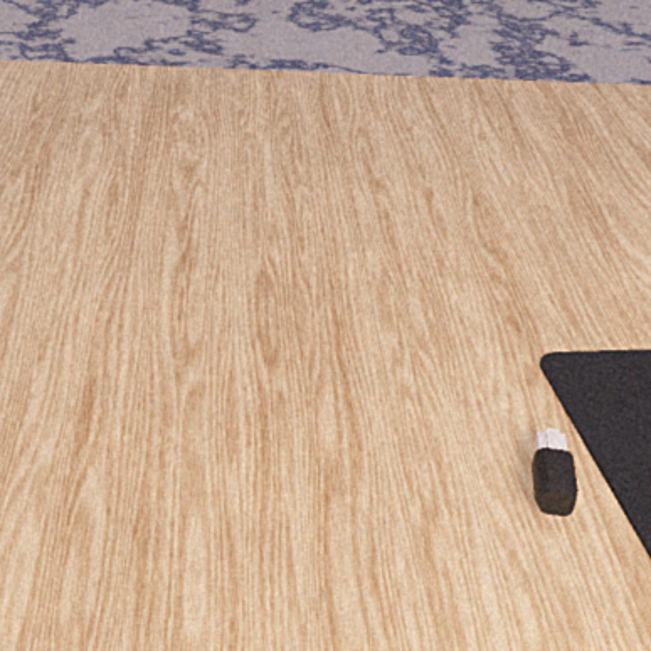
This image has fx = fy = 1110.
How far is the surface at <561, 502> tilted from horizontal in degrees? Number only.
88

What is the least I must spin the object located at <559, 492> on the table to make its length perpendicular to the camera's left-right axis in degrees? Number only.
2

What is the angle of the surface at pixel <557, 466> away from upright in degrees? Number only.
90

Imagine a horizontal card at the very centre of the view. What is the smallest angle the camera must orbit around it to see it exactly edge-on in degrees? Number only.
33

